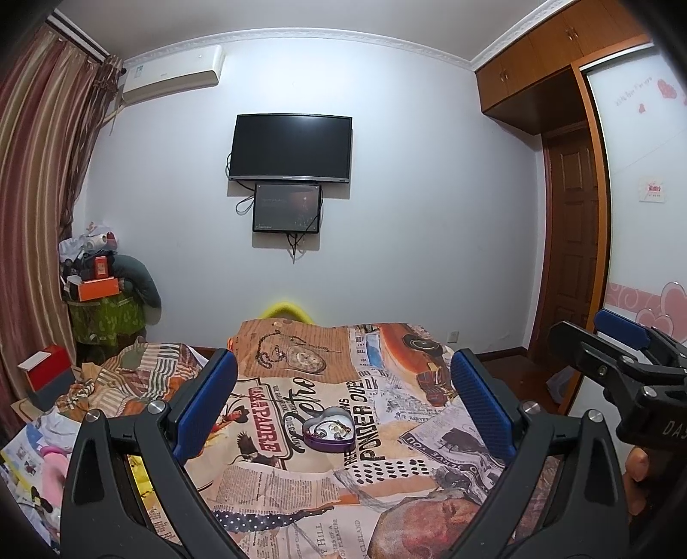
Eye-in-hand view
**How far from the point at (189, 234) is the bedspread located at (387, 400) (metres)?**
approximately 1.53 m

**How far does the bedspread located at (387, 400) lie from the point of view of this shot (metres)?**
approximately 0.56 m

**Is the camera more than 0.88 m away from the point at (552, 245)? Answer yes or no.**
yes

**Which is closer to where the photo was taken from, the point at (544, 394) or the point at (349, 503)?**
the point at (349, 503)

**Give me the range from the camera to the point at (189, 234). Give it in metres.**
approximately 1.47 m

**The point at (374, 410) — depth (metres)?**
approximately 0.53 m

